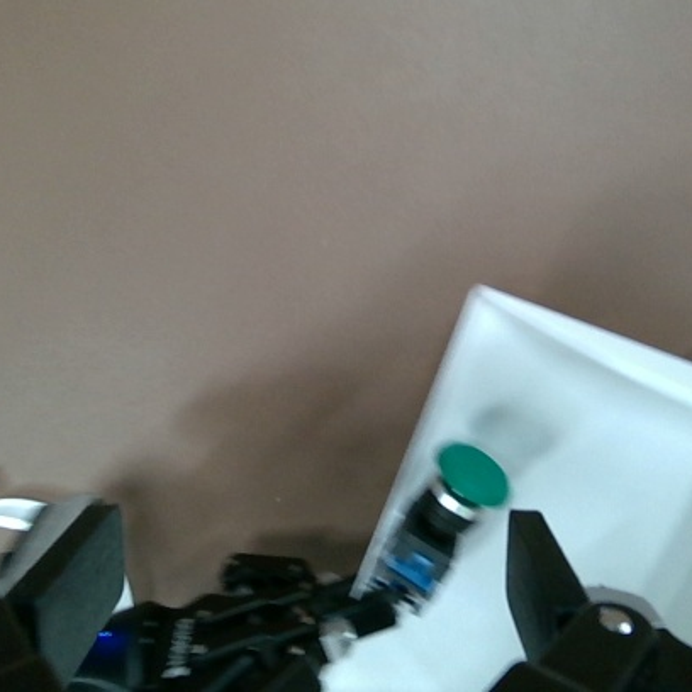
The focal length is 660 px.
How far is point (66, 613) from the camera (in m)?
0.121
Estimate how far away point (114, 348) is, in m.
0.434
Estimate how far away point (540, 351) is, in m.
0.375
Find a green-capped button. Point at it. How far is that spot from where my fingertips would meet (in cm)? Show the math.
Where the fingertips would meet: pixel (320, 526), depth ≈ 16.4 cm
Green-capped button: pixel (470, 472), depth ≈ 32.4 cm
Ahead = object depth - fingertip depth = 32.4 - 16.4 = 16.0 cm
Right of the fingertips ≈ 6.4 cm
Down from the fingertips ≈ 3.2 cm
Distance = √(ahead² + right² + down²) = √(16.0² + 6.4² + 3.2²) = 17.5 cm
